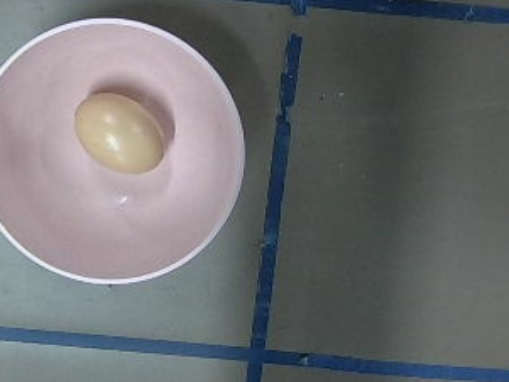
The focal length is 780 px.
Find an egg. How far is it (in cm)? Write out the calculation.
Location: (120, 136)
Edges: (77, 112), (163, 155)
Apparent size = sqrt((163 - 77)^2 + (155 - 112)^2) = 96 px
Actual size: about 5.7 cm
Distance from the camera = focal length * actual size / apparent size = 780 * 5.7 / 96 = 46.3 cm
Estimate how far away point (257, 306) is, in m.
0.52
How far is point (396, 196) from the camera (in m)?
0.50
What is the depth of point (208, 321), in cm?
51.9
